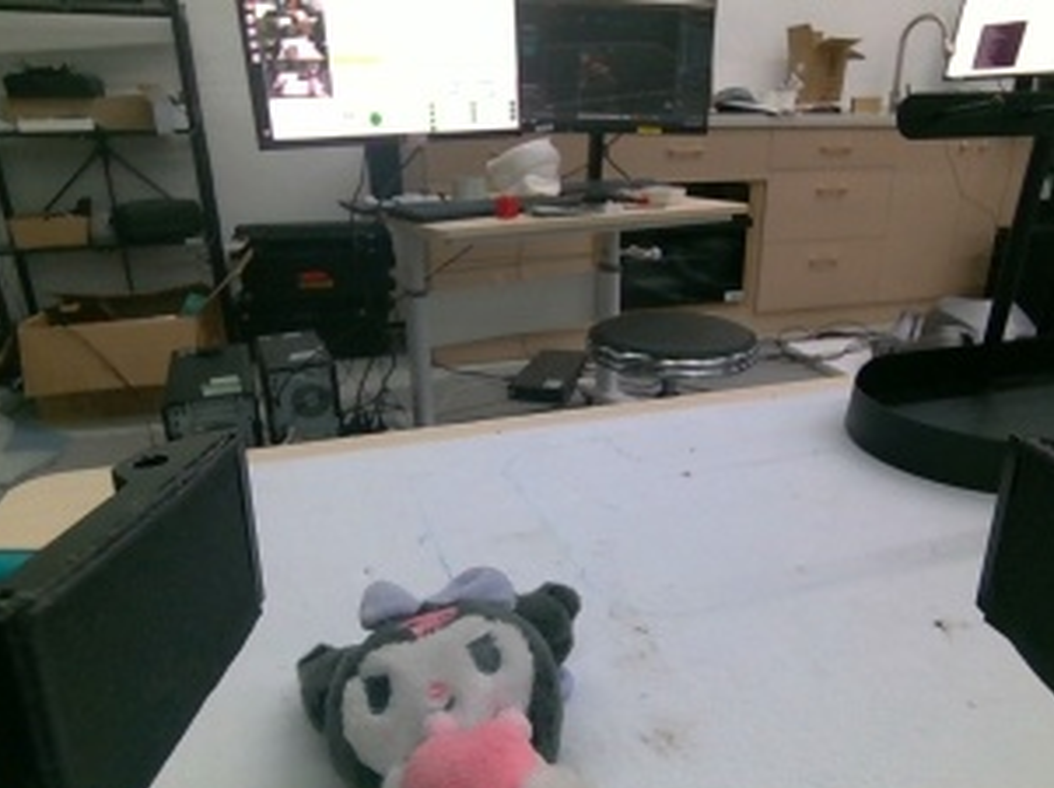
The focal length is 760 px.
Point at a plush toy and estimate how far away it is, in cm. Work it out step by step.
Location: (432, 702)
Edge pixels: (320, 731), (563, 700)
Size in pixels = sqrt((563 - 320)**2 + (731 - 700)**2) = 245 px
Actual size ~ 6.3 cm
Distance = focal length * actual size / size in pixels = 760 * 6.3 / 245 = 19.5 cm
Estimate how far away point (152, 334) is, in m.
2.215
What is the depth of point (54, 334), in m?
2.166
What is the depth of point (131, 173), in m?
2.744
